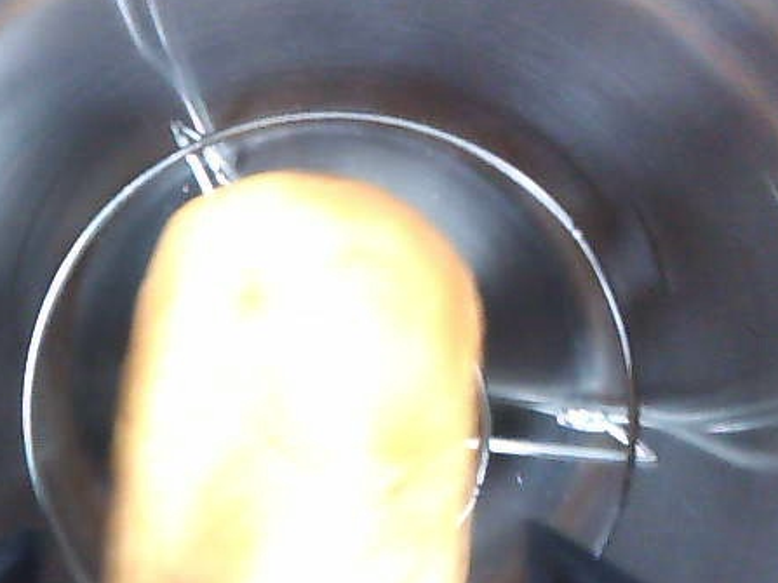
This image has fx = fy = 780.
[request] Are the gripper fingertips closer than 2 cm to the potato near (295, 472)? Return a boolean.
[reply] False
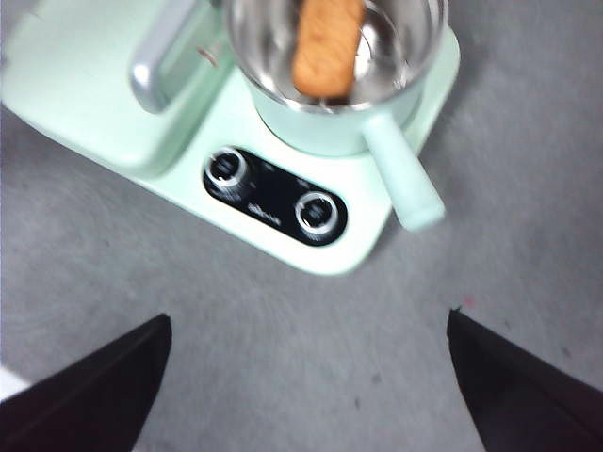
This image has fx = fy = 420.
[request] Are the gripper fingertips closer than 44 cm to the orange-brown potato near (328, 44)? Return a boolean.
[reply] True
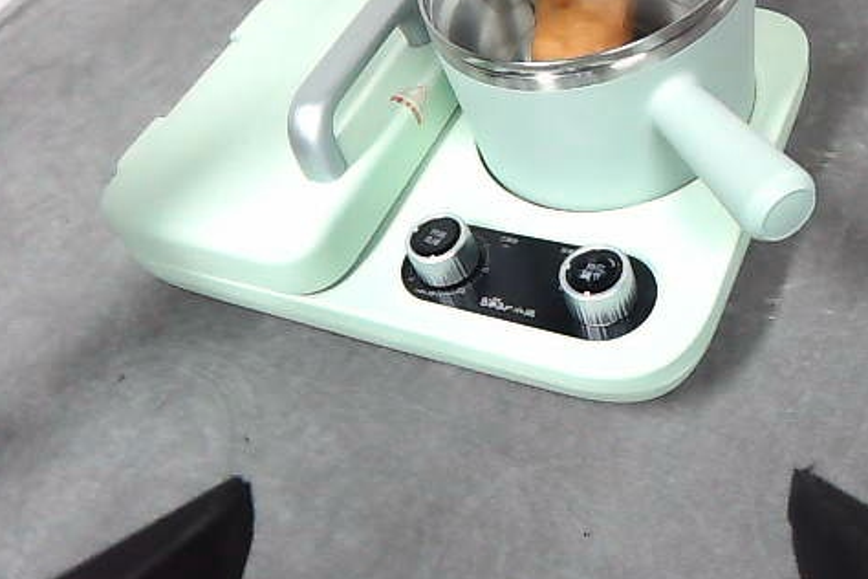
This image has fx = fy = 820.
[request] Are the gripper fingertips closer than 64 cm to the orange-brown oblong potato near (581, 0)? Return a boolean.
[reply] True
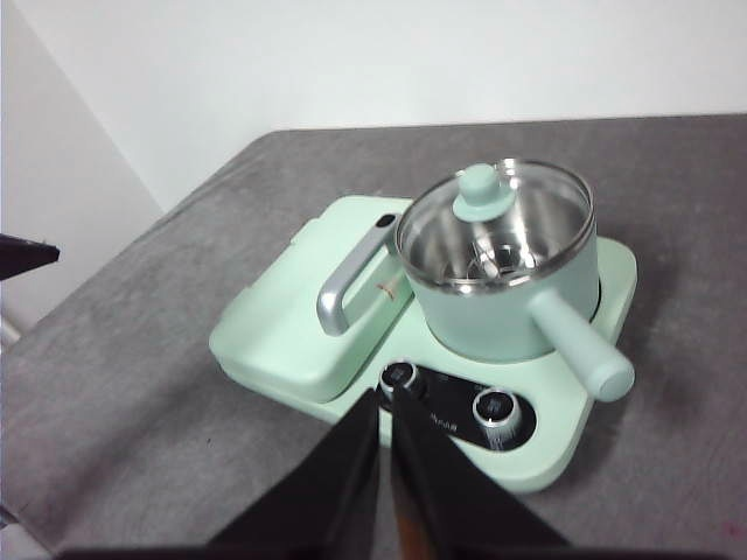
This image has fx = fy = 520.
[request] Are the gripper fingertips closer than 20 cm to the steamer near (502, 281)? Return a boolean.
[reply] False
